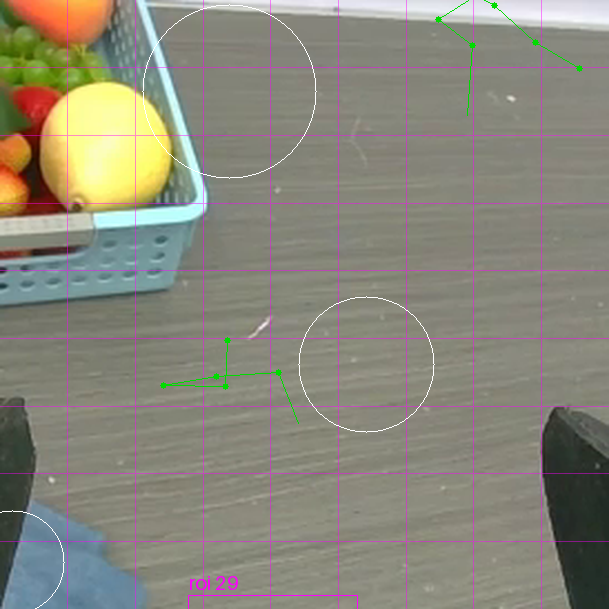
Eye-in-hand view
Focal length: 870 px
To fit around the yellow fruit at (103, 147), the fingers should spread 0.072 metres.
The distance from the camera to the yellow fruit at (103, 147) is 0.471 metres.
